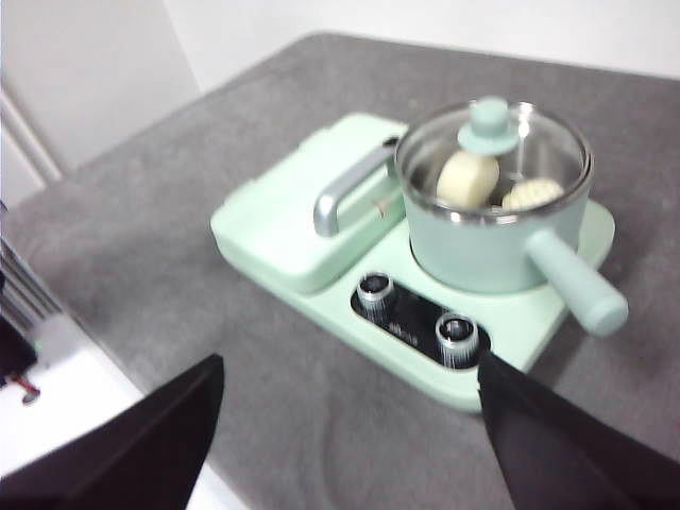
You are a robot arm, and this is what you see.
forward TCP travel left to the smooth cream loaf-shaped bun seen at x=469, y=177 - 31.9 centimetres
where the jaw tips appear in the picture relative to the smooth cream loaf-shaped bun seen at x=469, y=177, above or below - Below
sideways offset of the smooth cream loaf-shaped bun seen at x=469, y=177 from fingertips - Right by 10.7 centimetres
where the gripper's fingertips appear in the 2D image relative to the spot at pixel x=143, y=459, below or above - Above
